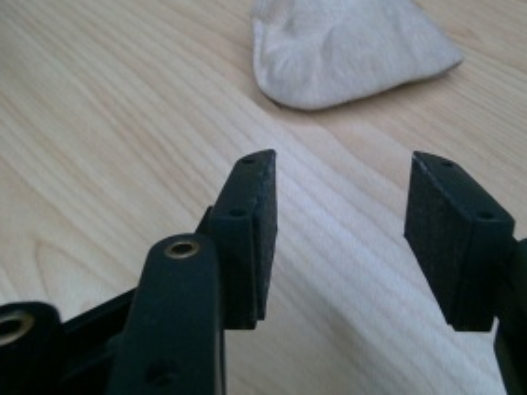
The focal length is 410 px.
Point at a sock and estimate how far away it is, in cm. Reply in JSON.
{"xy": [347, 41], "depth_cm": 18.5}
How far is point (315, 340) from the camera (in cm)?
13.1
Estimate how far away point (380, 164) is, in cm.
17.2
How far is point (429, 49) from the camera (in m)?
0.195
